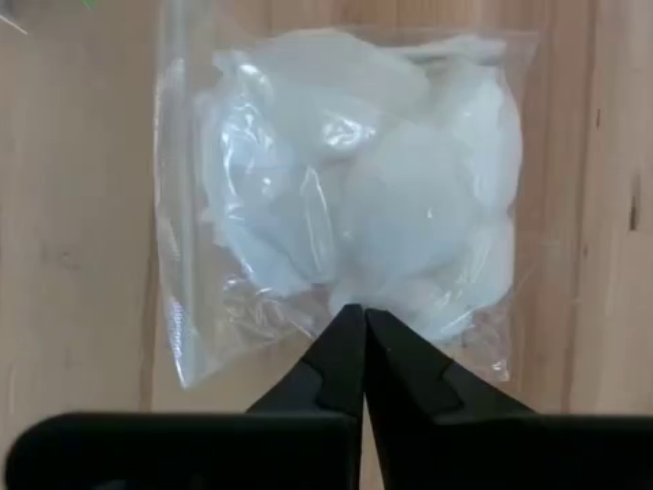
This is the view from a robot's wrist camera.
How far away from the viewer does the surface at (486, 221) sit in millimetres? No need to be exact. 119
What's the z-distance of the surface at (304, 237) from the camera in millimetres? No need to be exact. 118
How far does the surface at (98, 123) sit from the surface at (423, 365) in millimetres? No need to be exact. 108
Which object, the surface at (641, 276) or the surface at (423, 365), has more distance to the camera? surface at (641, 276)
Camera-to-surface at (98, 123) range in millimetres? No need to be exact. 122
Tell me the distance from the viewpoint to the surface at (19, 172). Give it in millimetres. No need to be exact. 120
